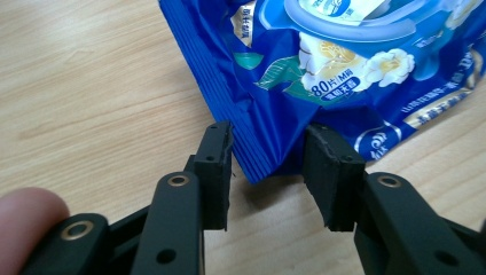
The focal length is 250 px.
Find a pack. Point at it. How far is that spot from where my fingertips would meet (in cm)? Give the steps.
Where the fingertips would meet: pixel (264, 154), depth ≈ 11.4 cm
Pack: pixel (269, 149), depth ≈ 9.4 cm
Forward = object depth − fingertip depth = 9.4 − 11.4 = -2.0 cm
Right of the fingertips ≈ 0.1 cm
Down from the fingertips ≈ -0.3 cm
Total distance = √(forward² + right² + down²) = √((-2.0)² + 0.1² + (-0.3)²) = 2.0 cm
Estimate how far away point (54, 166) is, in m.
0.14
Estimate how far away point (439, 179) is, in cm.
11.1
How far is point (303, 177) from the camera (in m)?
0.11
